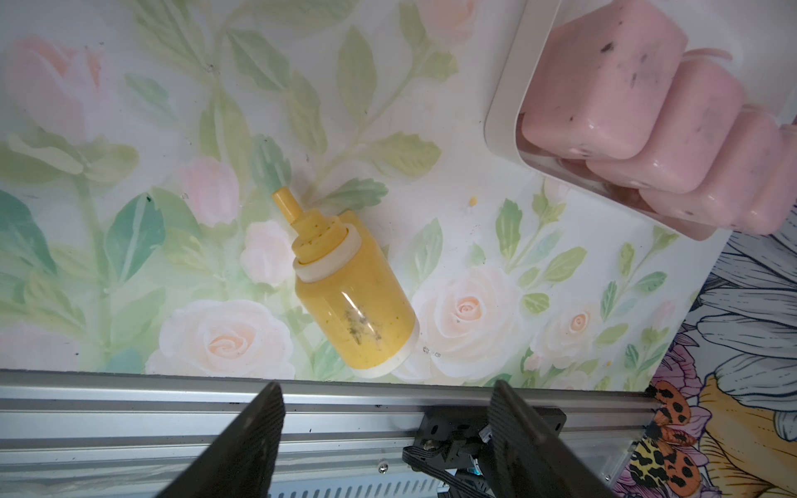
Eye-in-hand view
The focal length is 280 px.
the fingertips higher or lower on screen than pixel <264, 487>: higher
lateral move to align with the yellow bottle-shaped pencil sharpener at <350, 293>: 1.8 centimeters left
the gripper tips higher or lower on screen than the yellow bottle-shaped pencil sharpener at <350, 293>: lower
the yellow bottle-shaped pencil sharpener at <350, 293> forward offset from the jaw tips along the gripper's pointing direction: 4.1 centimeters
